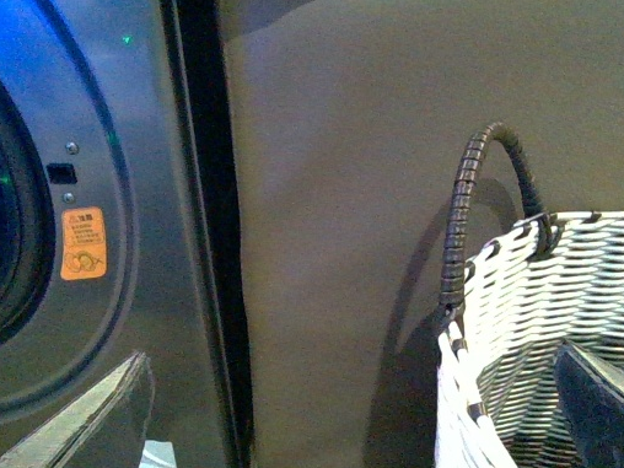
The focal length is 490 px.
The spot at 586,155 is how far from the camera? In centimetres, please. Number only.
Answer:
34.6
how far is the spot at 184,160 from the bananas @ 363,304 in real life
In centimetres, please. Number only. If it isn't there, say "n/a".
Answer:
n/a
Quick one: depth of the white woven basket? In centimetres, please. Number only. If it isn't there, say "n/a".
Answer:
40.1
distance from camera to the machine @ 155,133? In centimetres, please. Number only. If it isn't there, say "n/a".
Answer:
32.0
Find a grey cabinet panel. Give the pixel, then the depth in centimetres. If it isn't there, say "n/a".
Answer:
339,194, 36.4 cm
